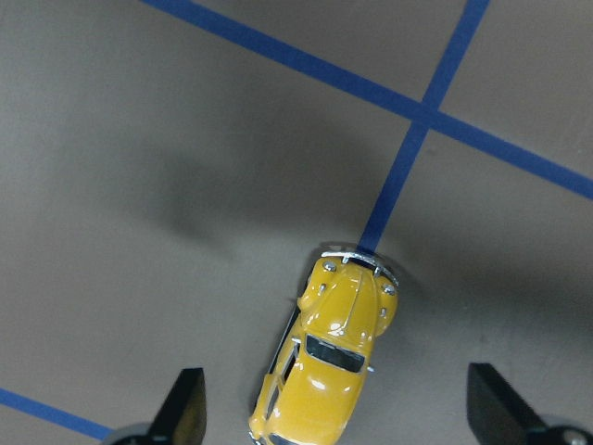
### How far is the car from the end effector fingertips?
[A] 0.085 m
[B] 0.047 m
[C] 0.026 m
[B] 0.047 m

